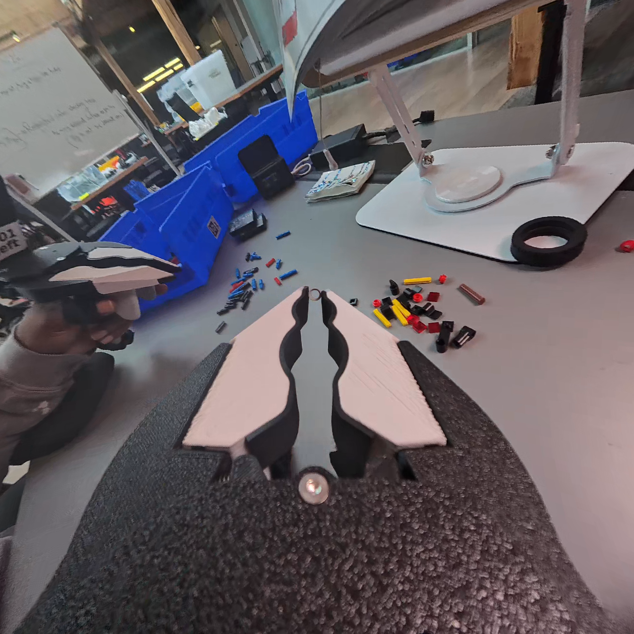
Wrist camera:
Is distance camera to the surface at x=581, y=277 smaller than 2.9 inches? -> no
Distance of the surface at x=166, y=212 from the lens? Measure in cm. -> roughly 60.8 centimetres
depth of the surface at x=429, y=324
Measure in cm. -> roughly 20.8 centimetres
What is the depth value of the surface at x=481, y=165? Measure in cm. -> roughly 29.3 centimetres
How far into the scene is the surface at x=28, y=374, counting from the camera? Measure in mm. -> roughly 283 millimetres
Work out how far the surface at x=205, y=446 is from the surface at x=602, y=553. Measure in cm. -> roughly 16.7 centimetres
